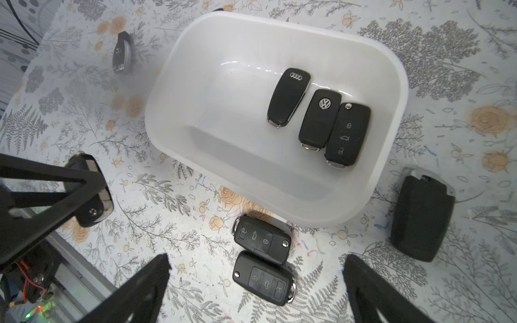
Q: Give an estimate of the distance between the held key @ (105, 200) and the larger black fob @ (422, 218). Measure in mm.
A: Around 297 mm, point to point.
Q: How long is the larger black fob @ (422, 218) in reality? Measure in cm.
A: That's around 7.4 cm.
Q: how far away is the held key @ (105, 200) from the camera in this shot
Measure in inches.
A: The camera is 6.8 in from the held key @ (105, 200).
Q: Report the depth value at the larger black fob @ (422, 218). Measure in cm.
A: Roughly 16.7 cm from the viewpoint.
